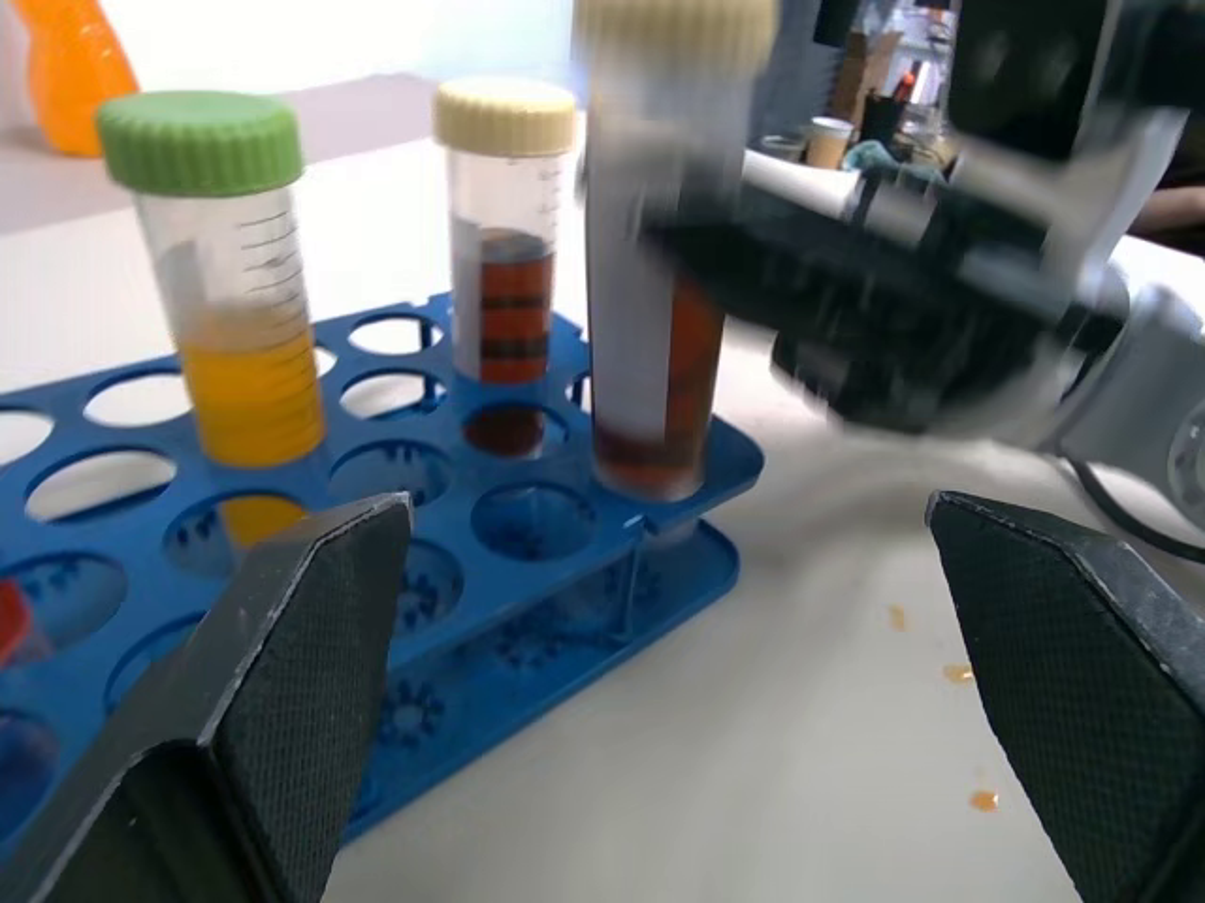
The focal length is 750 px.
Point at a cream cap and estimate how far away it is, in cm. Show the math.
Location: (725, 36)
Edges: (575, 37), (772, 37)
Apparent size = 772 - 575 = 197 px
Physical size ~ 3.5 cm
Depth = focal length * physical size / apparent size = 750 * 3.5 / 197 = 13.3 cm
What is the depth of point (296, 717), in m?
0.067
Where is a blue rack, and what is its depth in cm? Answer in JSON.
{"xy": [541, 578], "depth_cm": 15.2}
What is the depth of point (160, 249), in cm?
14.2
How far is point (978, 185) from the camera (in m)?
0.169
